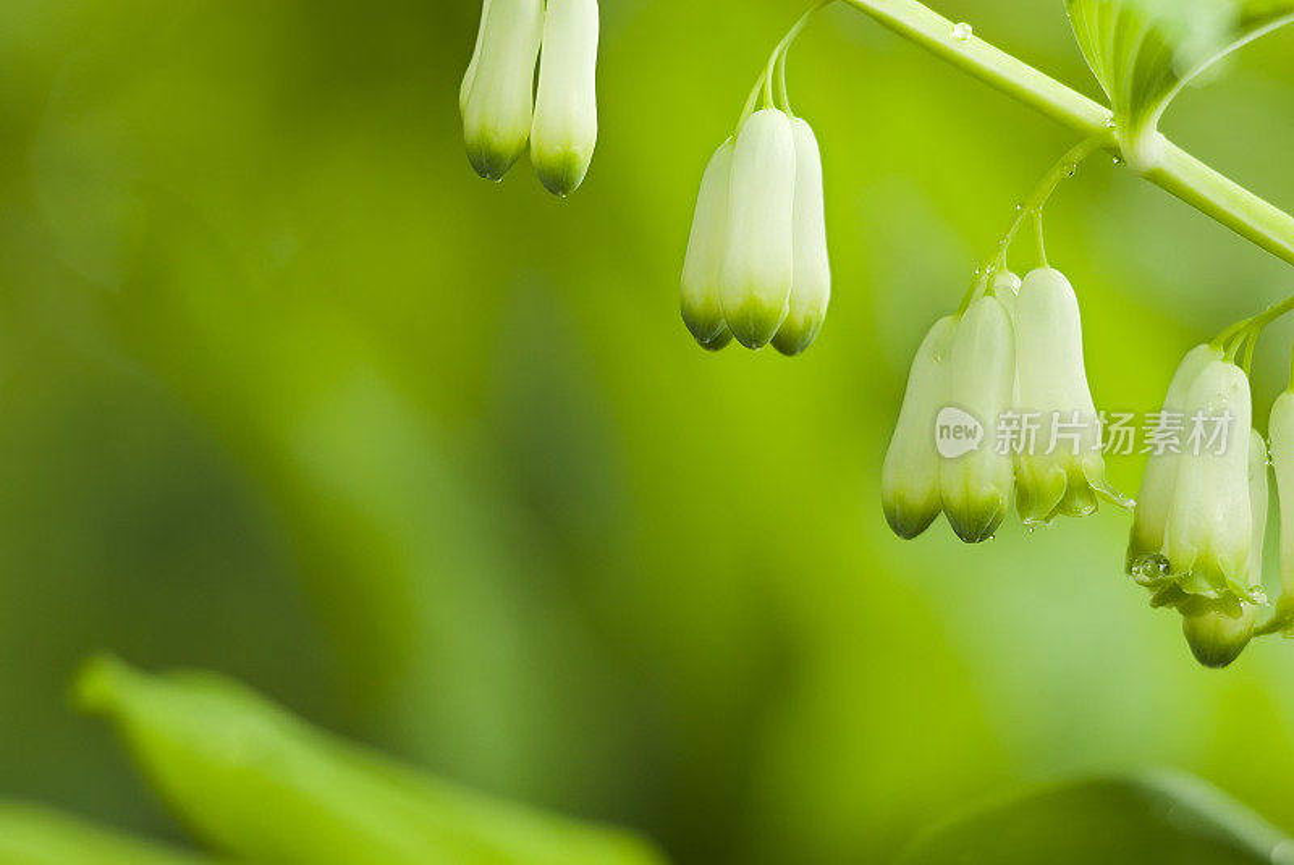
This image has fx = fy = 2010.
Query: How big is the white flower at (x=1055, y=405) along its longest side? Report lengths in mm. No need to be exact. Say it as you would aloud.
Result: Eighteen millimetres.
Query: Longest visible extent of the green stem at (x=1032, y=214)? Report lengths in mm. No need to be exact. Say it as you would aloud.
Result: Seventeen millimetres.
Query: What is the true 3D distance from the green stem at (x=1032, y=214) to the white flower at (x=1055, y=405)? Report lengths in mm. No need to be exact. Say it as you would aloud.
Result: Fourteen millimetres.
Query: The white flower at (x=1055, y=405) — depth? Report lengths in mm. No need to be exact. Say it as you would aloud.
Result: One hundred forty-nine millimetres.
